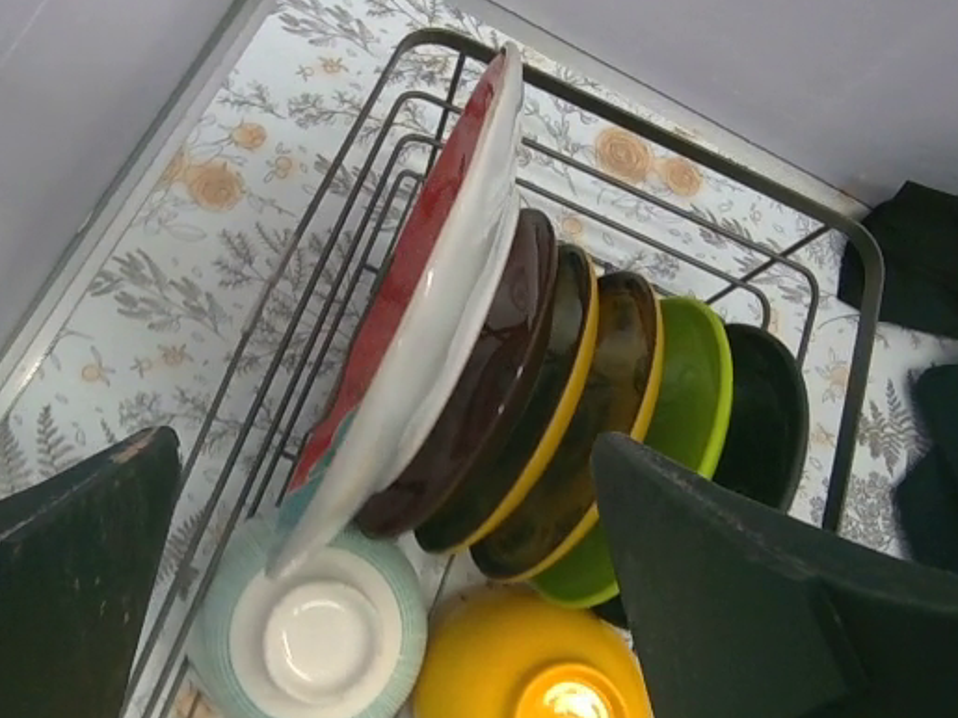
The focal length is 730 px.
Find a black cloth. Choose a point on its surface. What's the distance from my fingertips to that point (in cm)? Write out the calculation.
Where the fingertips would meet: pixel (384, 446), depth ≈ 14.9 cm
Black cloth: pixel (936, 239), depth ≈ 43.9 cm
Ahead = object depth - fingertip depth = 43.9 - 14.9 = 29.0 cm
Right of the fingertips ≈ 33.4 cm
Down from the fingertips ≈ -9.1 cm
Distance = √(ahead² + right² + down²) = √(29.0² + 33.4² + (-9.1)²) = 45.2 cm
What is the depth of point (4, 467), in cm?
36.0
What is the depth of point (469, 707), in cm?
30.8
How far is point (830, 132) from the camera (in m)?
0.47
